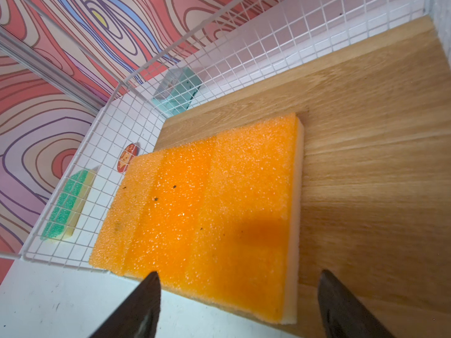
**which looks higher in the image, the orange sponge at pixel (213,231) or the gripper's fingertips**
The orange sponge at pixel (213,231)

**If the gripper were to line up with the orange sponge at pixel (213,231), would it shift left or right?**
Left

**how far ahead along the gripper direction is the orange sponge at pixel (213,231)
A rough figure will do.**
4 cm

